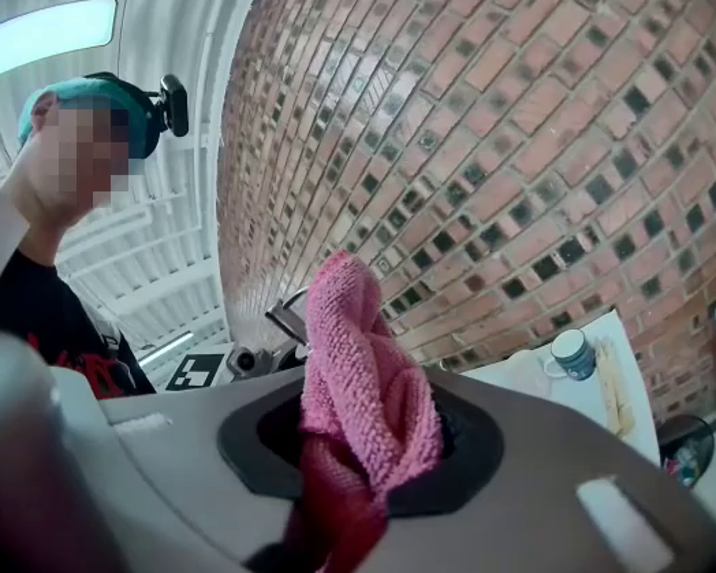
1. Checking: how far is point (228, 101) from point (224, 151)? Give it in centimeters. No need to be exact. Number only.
30
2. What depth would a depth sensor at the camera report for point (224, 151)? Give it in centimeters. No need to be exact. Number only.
97
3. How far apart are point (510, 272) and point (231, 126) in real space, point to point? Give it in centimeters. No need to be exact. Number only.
138
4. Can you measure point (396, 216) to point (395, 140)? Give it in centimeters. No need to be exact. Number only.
19
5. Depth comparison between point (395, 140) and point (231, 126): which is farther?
point (231, 126)
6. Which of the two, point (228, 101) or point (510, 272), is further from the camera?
point (228, 101)
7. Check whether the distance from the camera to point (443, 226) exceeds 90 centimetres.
No.
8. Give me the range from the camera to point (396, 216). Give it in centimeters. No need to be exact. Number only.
51
